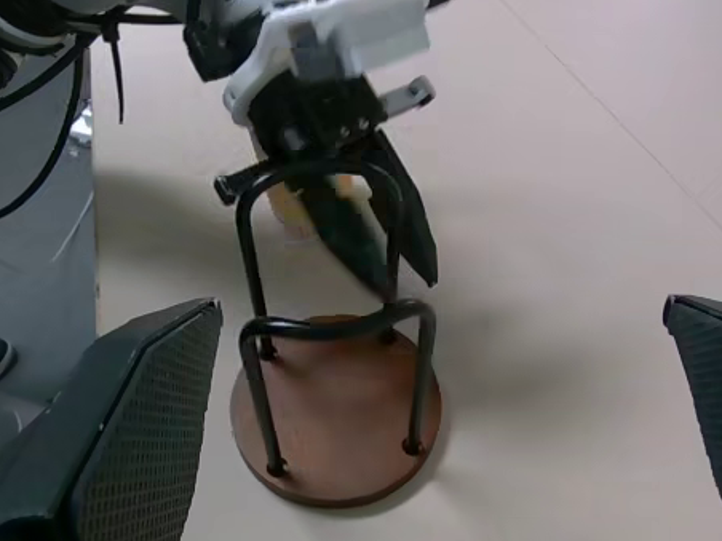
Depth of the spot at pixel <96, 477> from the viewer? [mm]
approximately 62 millimetres
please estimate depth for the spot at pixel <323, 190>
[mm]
approximately 294 millimetres
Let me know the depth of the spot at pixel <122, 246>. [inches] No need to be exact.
approximately 16 inches
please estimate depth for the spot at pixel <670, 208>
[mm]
approximately 440 millimetres
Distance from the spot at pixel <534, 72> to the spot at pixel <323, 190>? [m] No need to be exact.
approximately 0.33 metres
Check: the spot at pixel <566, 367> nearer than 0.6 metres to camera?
yes
